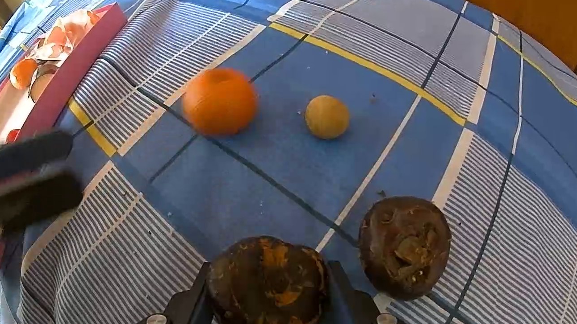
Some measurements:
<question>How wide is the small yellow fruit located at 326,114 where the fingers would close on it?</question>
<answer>About 0.023 meters.</answer>
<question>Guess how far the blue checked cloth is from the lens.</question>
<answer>About 0.142 meters.</answer>
